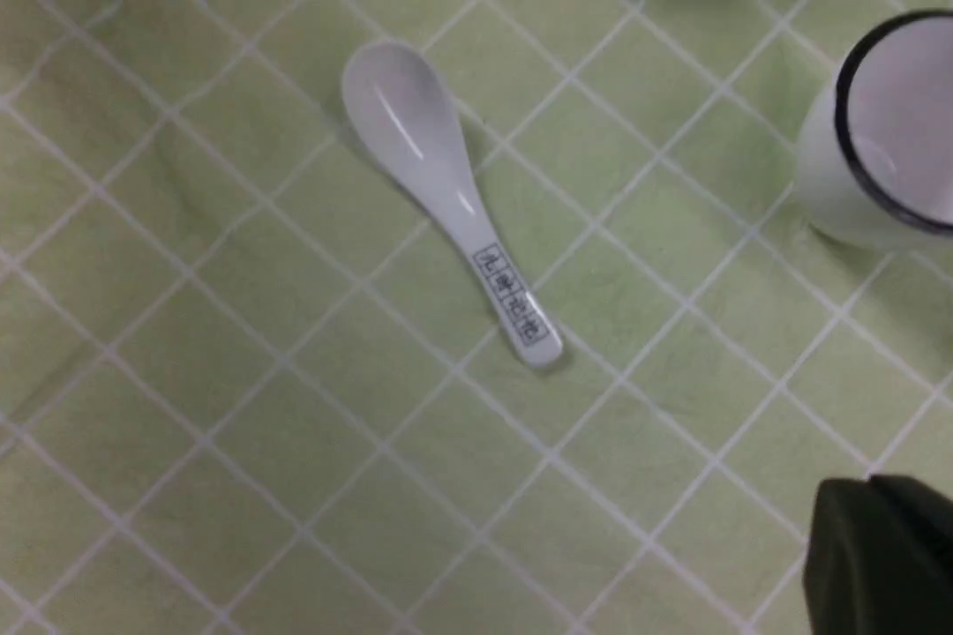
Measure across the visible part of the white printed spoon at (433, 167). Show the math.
True size ≈ 13.4 cm
Edges: (363, 47), (549, 365)
Size in the image = √((549 − 363)² + (365 − 47)²) = 368 px
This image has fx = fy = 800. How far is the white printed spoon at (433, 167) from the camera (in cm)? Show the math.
Distance = focal length × true size ÷ size in the image = 800 × 13.4 ÷ 368 = 29.1 cm
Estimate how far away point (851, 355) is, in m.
0.32
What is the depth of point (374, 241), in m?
0.31
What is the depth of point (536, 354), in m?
0.30
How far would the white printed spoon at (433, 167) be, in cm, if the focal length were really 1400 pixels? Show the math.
Distance = focal length × true size ÷ size in the image = 1400 × 13.4 ÷ 368 = 51.0 cm
